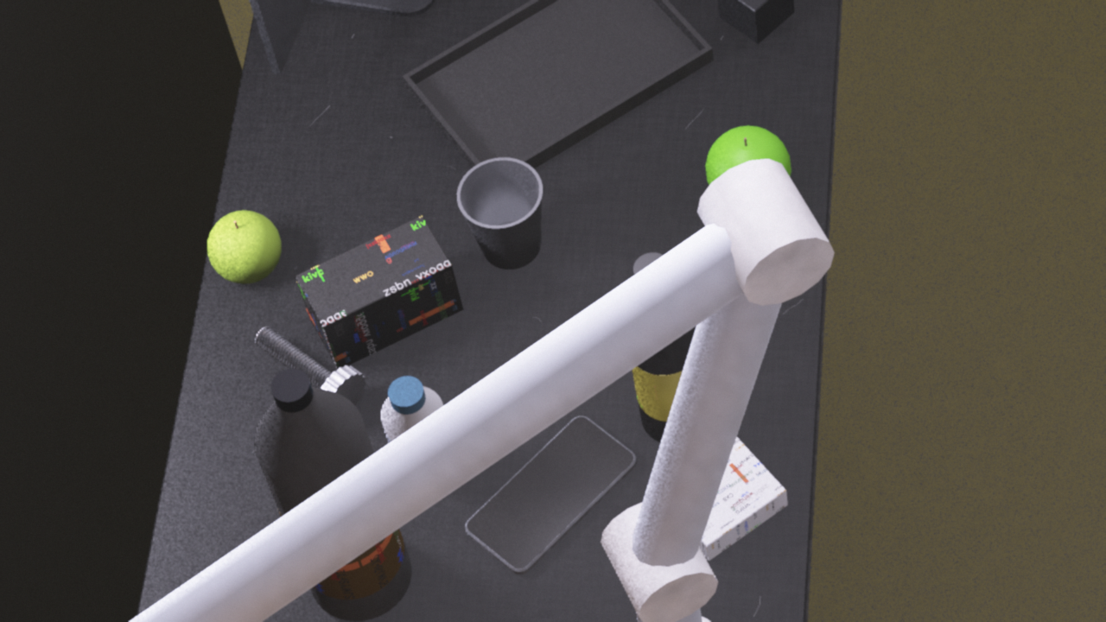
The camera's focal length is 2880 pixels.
the spot at pixel (x=505, y=78) range from camera (m): 2.72
camera depth of the cup seen at (x=504, y=210) (m): 2.61
the bolt seen at (x=316, y=371) depth value (m): 2.52
the spot at pixel (x=76, y=561) distance from lens (m): 2.93
range the spot at pixel (x=328, y=324) to the cup seen at (x=504, y=210) (m): 0.21
camera depth of the box seen at (x=380, y=292) (m): 2.51
